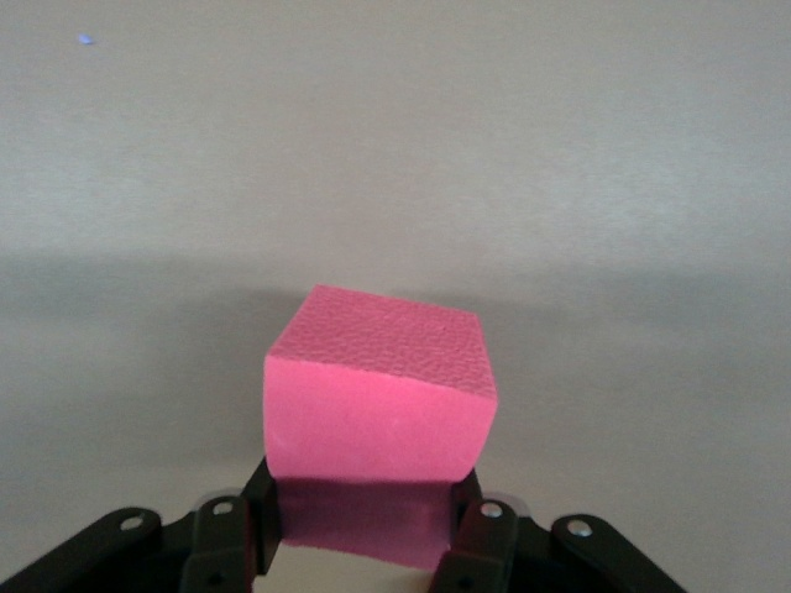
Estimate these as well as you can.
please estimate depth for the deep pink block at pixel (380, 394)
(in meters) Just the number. 0.121
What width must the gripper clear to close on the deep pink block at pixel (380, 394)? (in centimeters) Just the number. 6.0
